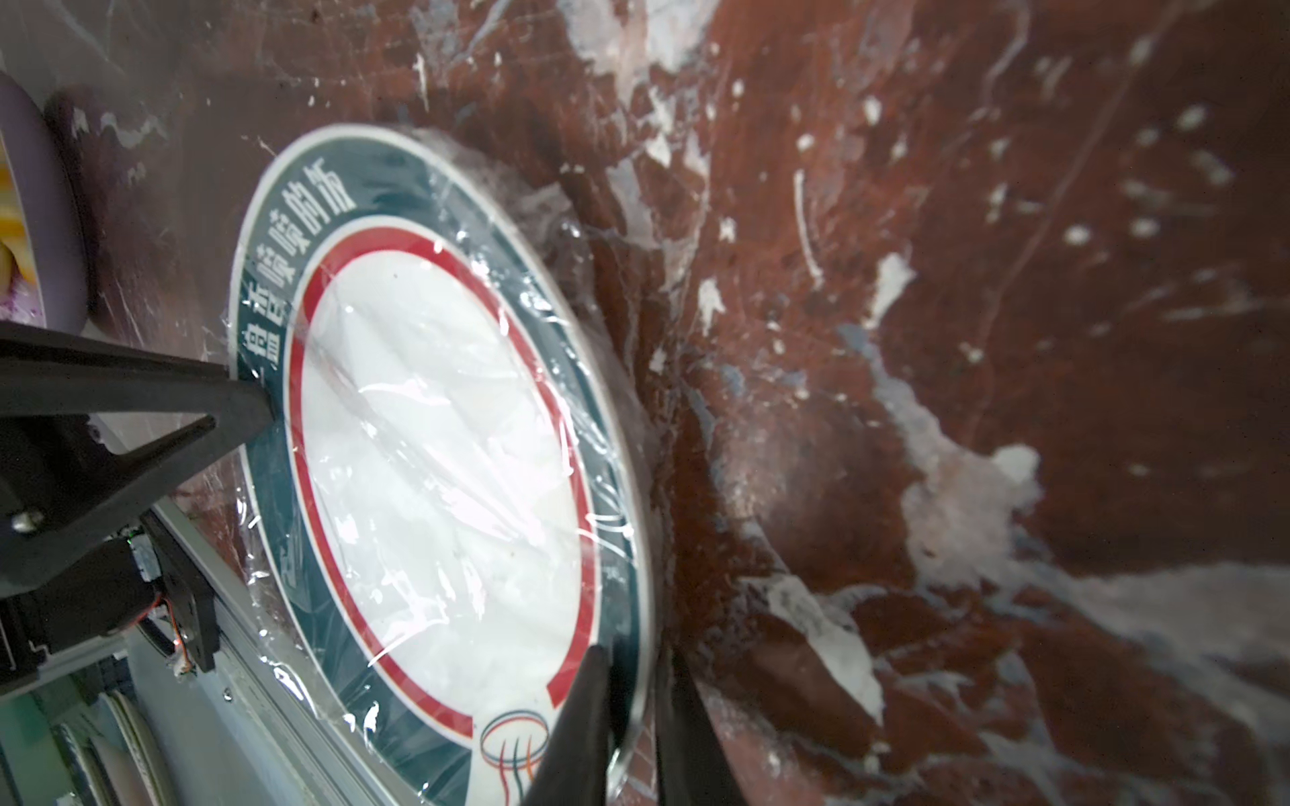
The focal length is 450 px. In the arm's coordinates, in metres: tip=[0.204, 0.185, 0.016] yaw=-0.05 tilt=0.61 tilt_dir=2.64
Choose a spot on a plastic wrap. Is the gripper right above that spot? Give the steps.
Plastic wrap: at (445, 518)
Going straight down, the gripper lands at: (660, 632)
Gap right in the picture ≈ -0.064 m
Gap up in the picture ≈ 0.013 m
Picture right, in the arm's axes = (cos(yaw), sin(yaw)) = (cos(-0.05), sin(-0.05)) = (0.999, -0.050)
Picture up, in the arm's axes = (-sin(yaw), cos(yaw)) = (0.050, 0.999)
Move = gap right * picture right + gap up * picture up = -0.064 * (0.999, -0.050) + 0.013 * (0.050, 0.999) = (-0.063, 0.016) m
Target = tip + move = (0.204, 0.185) + (-0.063, 0.016) = (0.141, 0.201) m
Length of the move = sqrt((-0.063)^2 + 0.016^2) = 0.065 m
Lined up (within 0.02 m)? 0.065 >= 0.02, so no
